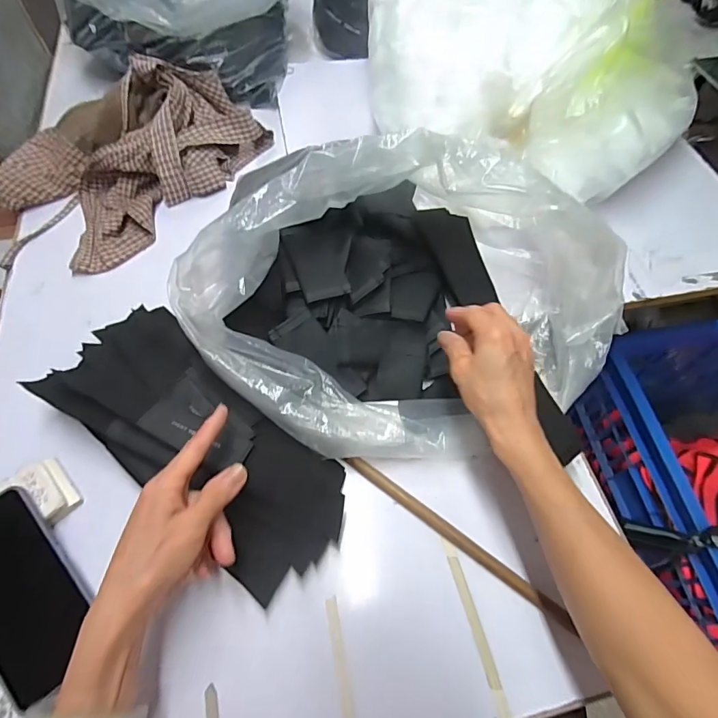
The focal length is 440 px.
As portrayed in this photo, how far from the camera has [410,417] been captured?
449mm

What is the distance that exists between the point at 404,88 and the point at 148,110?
1.235 ft

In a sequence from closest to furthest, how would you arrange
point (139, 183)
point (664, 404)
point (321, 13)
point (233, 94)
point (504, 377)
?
1. point (504, 377)
2. point (139, 183)
3. point (233, 94)
4. point (321, 13)
5. point (664, 404)

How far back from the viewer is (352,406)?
16.29 inches

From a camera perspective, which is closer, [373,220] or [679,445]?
[373,220]

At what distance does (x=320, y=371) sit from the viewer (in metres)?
0.42

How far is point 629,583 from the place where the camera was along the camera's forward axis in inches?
11.00

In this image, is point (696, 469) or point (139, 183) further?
point (696, 469)

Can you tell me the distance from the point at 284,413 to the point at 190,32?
65.8 centimetres

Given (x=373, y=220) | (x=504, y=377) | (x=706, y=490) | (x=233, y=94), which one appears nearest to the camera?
(x=504, y=377)

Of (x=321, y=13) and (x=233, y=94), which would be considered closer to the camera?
(x=233, y=94)

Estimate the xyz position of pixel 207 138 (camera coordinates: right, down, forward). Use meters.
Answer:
(-0.221, -0.320, 0.641)

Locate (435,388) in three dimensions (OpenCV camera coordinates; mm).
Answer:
(83, 32, 478)

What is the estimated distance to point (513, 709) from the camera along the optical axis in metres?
0.35

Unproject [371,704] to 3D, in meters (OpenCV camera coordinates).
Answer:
(0.010, 0.278, 0.354)

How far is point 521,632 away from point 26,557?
0.42m

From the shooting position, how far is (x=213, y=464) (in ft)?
1.27

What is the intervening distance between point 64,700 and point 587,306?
0.52 m

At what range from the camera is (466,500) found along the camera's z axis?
435 millimetres

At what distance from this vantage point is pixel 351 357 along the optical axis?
443 millimetres

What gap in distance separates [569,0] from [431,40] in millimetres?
160

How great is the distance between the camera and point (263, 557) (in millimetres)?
399

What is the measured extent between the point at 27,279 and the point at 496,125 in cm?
60.5
